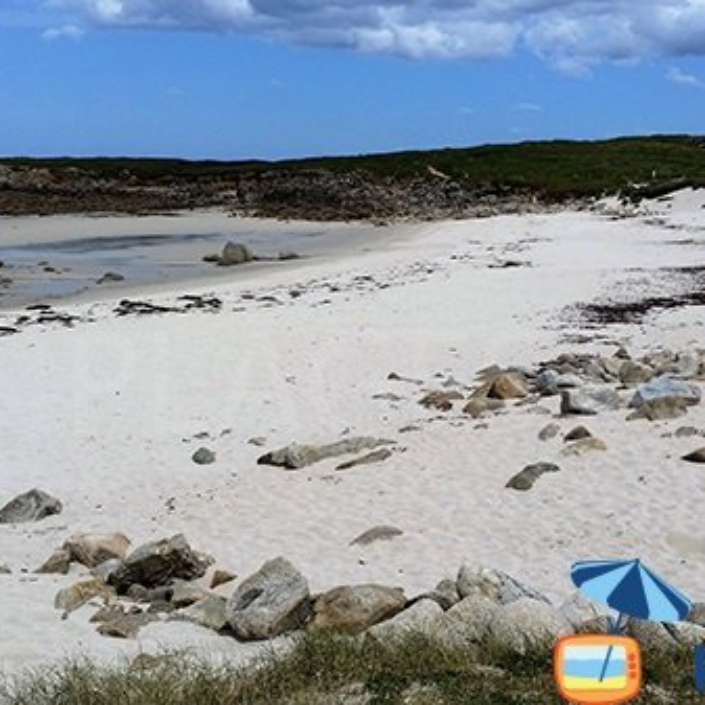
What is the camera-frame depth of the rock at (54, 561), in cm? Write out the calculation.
Edge pixels: (41, 574), (67, 549)
True span across the view ≈ 28.5 cm
Span in the image = √((67 - 41)² + (574 - 549)²) = 36 px
Focal length ≈ 1110 px
Depth = focal length · true span / span in the image = 1110 · 28.5 / 36 = 878.8 cm
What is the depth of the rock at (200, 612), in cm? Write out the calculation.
Edge pixels: (173, 615), (227, 615)
True span across the view ≈ 36.7 cm
Span in the image = 227 - 173 = 54 px
Depth = focal length · true span / span in the image = 1110 · 36.7 / 54 = 754.4 cm
